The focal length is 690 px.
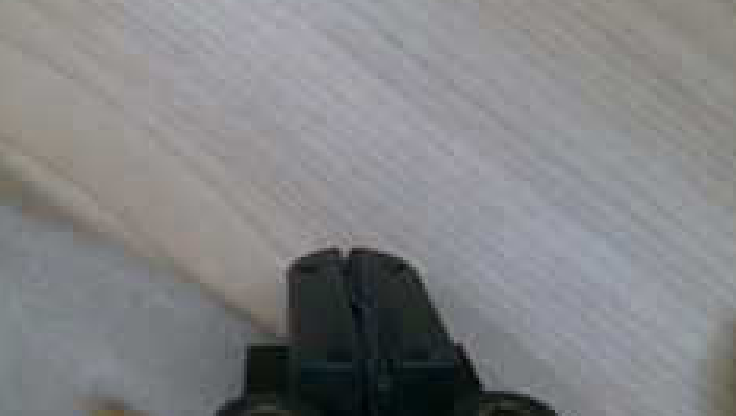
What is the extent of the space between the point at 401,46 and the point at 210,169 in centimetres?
4.2

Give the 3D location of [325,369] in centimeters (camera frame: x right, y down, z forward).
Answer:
(-0.5, 1.7, 7.3)

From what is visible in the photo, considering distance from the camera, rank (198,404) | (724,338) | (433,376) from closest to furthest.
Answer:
1. (433,376)
2. (198,404)
3. (724,338)

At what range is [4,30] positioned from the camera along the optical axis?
12.2 cm

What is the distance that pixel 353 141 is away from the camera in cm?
12.4

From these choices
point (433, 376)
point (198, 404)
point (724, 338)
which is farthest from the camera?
point (724, 338)

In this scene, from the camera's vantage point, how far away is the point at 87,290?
11.1 cm

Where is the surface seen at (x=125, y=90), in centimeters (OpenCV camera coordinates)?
(-4.4, -2.1, 12.1)

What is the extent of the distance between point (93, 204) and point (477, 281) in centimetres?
6.7

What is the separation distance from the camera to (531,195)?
126mm

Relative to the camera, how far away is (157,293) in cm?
11.3

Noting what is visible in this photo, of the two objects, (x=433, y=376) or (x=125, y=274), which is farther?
(x=125, y=274)

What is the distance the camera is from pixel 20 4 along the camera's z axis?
0.123 m

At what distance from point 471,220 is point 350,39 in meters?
0.040

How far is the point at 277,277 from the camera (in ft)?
0.381

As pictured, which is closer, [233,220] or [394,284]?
[394,284]

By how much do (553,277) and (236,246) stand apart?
55mm

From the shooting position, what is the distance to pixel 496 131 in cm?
12.8

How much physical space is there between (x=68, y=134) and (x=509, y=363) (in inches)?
3.38

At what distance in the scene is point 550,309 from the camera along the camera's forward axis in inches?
4.77

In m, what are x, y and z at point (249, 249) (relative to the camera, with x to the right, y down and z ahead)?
(-0.020, 0.007, 0.117)

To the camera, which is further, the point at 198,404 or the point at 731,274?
the point at 731,274
